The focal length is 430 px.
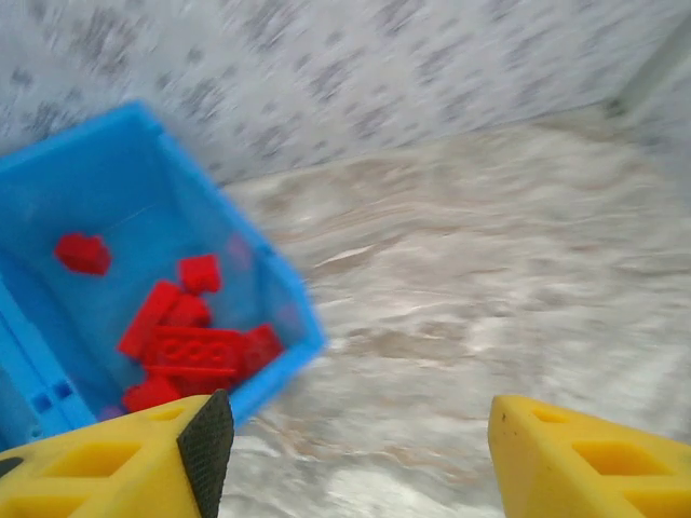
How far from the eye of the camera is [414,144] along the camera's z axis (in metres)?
0.516

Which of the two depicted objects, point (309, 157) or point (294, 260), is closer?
point (294, 260)

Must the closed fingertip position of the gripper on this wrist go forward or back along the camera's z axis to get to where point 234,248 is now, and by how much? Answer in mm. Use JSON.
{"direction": "forward", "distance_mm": 235}

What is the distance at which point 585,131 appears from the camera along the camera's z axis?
0.576 meters

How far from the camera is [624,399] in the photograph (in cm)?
40.1

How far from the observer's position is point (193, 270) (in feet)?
1.178

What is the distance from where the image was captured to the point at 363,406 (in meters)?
0.362

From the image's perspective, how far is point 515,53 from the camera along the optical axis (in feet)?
1.524

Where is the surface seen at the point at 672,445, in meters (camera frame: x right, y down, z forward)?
(0.051, 0.029, 0.066)

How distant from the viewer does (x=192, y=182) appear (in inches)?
12.56

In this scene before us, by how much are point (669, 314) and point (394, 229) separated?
314mm

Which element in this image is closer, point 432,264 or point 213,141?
point 213,141

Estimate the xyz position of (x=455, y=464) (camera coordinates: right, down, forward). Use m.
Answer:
(0.087, 0.171, 0.351)

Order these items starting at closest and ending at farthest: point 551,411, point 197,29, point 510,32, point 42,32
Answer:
point 551,411 < point 42,32 < point 197,29 < point 510,32

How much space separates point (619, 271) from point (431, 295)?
0.228 metres

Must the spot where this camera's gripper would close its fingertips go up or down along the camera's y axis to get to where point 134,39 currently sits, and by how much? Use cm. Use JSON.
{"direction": "up", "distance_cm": 19.0}

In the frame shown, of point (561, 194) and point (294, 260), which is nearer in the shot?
point (294, 260)

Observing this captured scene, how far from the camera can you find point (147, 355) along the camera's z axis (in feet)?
1.046

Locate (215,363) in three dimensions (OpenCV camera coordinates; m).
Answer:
(-0.103, 0.079, 0.322)

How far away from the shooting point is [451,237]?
0.458 m

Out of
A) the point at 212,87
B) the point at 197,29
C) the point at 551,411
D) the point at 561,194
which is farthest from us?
the point at 561,194

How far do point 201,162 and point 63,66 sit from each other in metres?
0.143

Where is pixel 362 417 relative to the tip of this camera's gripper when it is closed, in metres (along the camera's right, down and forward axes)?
(0.008, 0.098, 0.265)

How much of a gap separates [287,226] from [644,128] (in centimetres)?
57.4

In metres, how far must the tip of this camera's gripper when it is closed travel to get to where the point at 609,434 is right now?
0.048

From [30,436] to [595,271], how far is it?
53.8 cm

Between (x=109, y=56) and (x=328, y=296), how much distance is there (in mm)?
257
